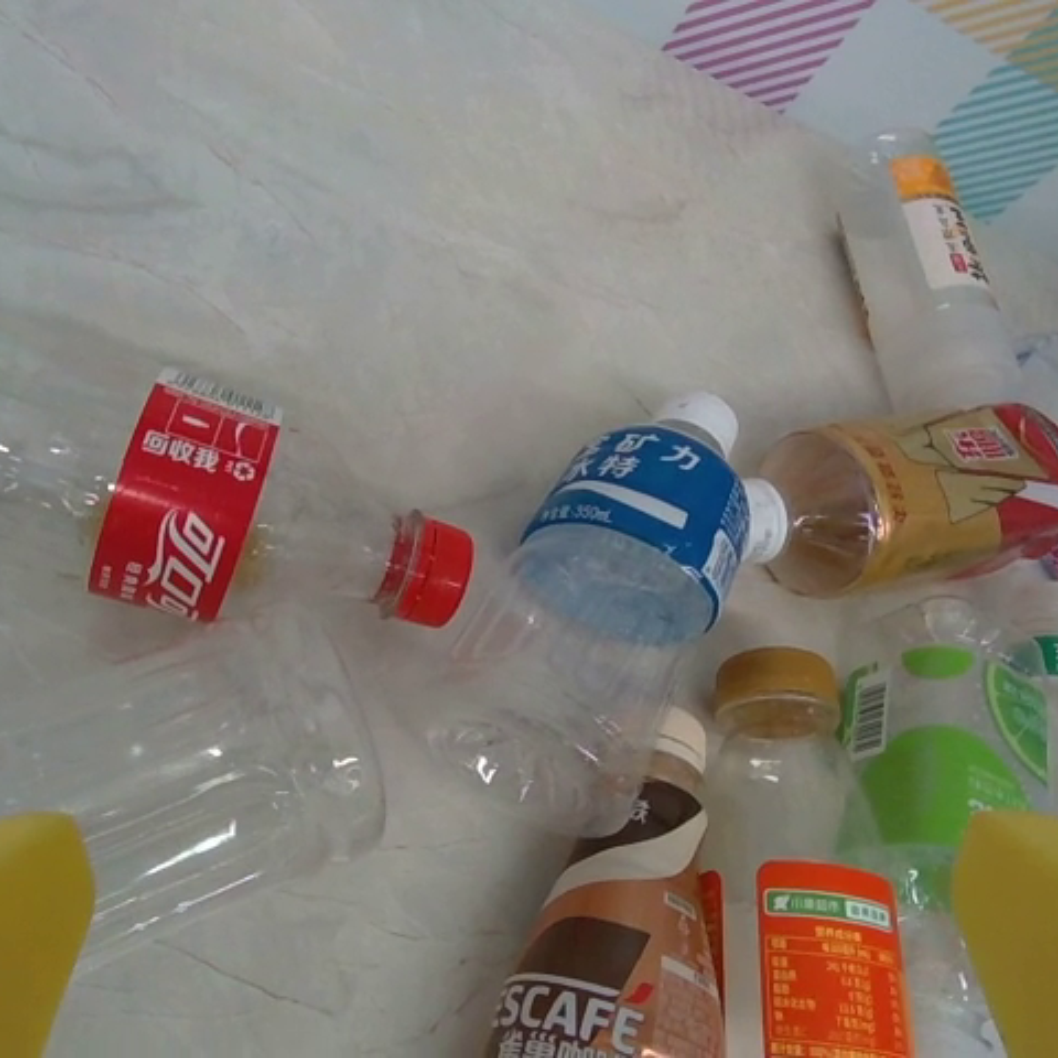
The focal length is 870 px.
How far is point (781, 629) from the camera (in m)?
0.340
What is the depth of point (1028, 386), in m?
0.419
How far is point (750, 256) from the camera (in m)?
0.436
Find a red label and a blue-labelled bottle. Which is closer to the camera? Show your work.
Red label: at (201, 450), depth ≈ 20.3 cm
Blue-labelled bottle: at (574, 640), depth ≈ 24.0 cm
Comparison: 20.3 < 24.0
Closer: red label
